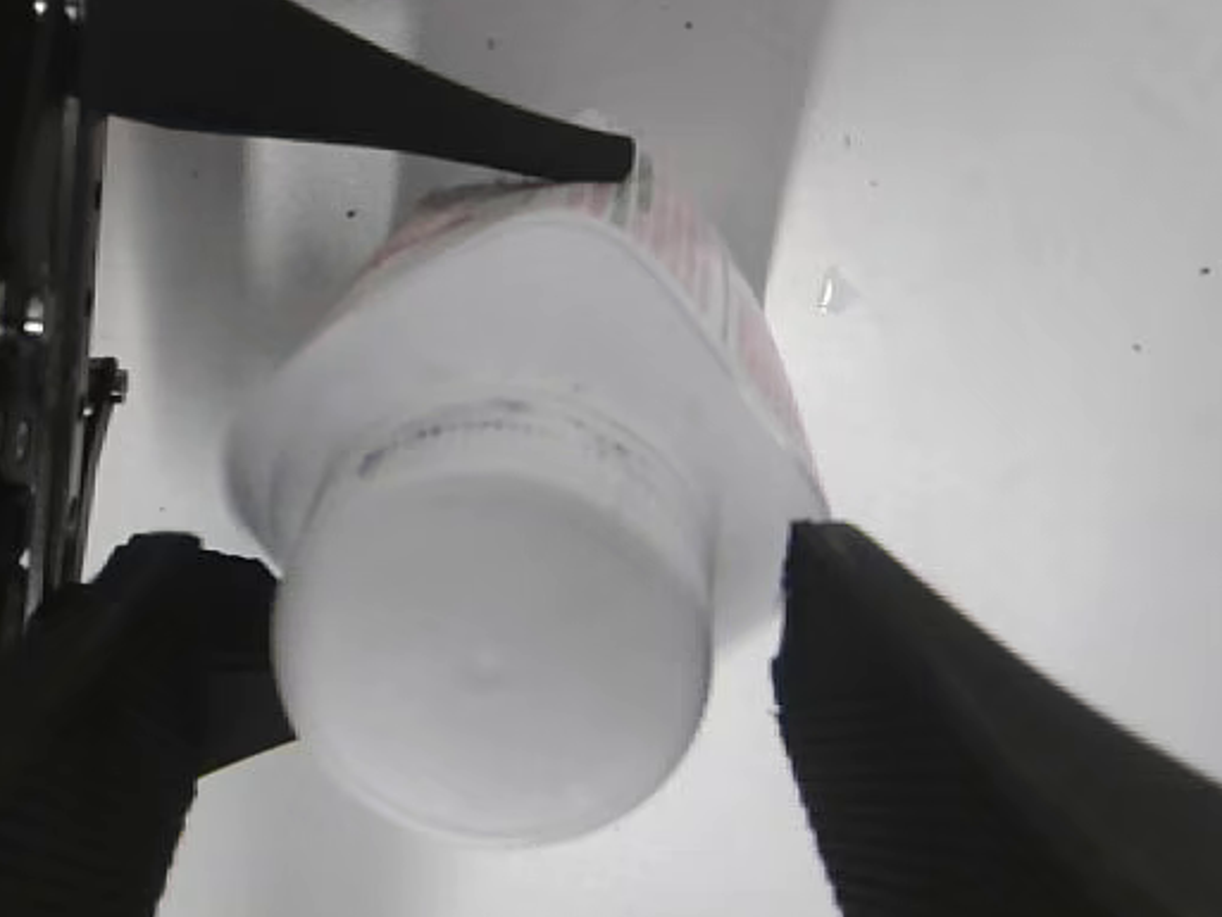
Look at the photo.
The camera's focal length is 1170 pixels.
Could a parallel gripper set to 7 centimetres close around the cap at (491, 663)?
Yes
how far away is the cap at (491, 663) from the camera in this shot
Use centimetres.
That's 10.6 centimetres.
